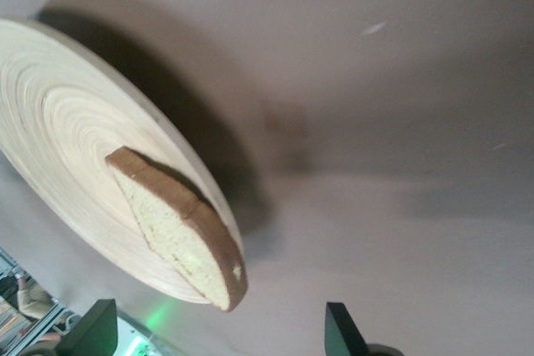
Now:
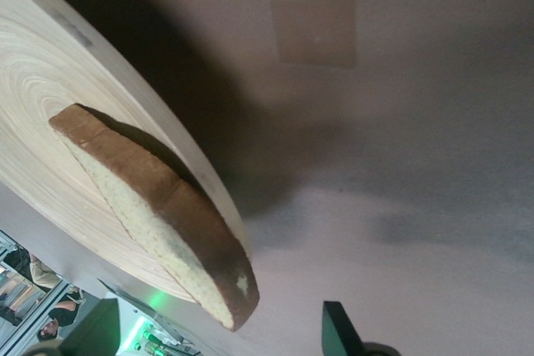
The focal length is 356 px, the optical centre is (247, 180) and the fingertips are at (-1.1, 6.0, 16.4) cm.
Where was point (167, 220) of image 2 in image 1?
[191, 225]
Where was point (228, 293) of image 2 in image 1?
[227, 276]
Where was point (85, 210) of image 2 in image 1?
[111, 227]
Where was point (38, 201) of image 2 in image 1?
[72, 219]
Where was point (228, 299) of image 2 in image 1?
[227, 281]
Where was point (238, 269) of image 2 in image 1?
[235, 260]
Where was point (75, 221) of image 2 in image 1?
[101, 236]
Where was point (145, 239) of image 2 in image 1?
[166, 246]
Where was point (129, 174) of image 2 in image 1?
[166, 196]
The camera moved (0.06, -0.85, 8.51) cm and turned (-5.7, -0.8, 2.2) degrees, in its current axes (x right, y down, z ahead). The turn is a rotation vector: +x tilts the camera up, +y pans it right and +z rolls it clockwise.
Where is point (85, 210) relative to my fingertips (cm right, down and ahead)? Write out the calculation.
Match in image 1: (111, 227)
Lens distortion: small
Corrected for the turn = (111, 227) rotated by (5.7, 0.8, -2.2) degrees = (119, 196)
Shift in x = 119 - 85 = 34 px
Pixels from centre = 119 - 247 = -128 px
Depth = (focal length * move right - pixels from centre * move ahead) / shift = (356 * 0.06 - (-128) * 8.51) / 34 = (21.36 - (-1089.28)) / 34 = 1110.64 / 34 = 32.7 cm
Right of the camera ~ -15.0 cm
Down from the camera ~ 2.7 cm
From the fingertips = (right, down, depth) - fingertips = (-15.0, 2.7, 32.7) - (-1.1, 6.0, 16.4) = (-13.9, -3.3, 16.3) cm
Between the fingers? no
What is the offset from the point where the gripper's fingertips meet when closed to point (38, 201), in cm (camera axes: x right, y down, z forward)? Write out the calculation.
Match in image 1: (72, 219)
Lens distortion: small
Corrected for the turn = (72, 219) rotated by (5.7, 0.8, -2.2) degrees = (80, 190)
Shift in x = 80 - 38 = 42 px
Pixels from centre = 80 - 247 = -167 px
Depth = (focal length * move right - pixels from centre * move ahead) / shift = (356 * 0.06 - (-167) * 8.51) / 42 = (21.36 - (-1421.17)) / 42 = 1442.53 / 42 = 34.3 cm
Right of the camera ~ -20.4 cm
Down from the camera ~ 2.0 cm
From the fingertips = (right, down, depth) - fingertips = (-20.4, 2.0, 34.3) - (-1.1, 6.0, 16.4) = (-19.3, -4.0, 17.9) cm
Between the fingers? no
